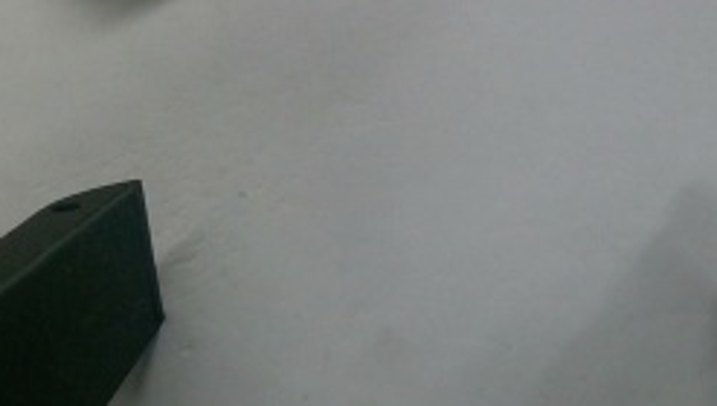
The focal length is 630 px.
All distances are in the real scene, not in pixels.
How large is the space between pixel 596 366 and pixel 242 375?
0.05m

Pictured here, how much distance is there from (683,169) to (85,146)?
0.11 metres

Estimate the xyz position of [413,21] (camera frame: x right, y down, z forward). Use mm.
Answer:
(11, -36, 125)

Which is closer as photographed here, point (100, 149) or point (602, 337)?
point (602, 337)

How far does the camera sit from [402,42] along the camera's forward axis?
123 millimetres

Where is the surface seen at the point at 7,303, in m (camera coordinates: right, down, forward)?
(-0.034, 0.010, 0.064)

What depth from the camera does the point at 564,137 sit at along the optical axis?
0.366 feet

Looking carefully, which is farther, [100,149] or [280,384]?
[100,149]

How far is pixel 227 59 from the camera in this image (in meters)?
0.12

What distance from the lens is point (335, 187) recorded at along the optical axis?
109 millimetres

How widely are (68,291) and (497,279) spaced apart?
0.06m

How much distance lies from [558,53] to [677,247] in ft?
0.14

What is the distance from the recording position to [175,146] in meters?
0.11

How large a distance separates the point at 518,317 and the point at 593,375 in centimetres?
1.4

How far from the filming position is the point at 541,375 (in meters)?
0.09

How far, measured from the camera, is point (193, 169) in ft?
0.37

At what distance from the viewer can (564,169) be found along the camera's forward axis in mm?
108

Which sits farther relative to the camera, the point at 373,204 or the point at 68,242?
the point at 373,204

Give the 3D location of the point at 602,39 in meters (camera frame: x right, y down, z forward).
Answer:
(0.048, -0.032, 0.121)

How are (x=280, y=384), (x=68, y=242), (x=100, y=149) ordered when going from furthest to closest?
(x=100, y=149), (x=280, y=384), (x=68, y=242)

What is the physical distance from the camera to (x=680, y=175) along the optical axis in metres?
0.11

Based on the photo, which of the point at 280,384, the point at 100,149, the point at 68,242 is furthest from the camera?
the point at 100,149

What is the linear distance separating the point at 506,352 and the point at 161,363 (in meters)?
0.05
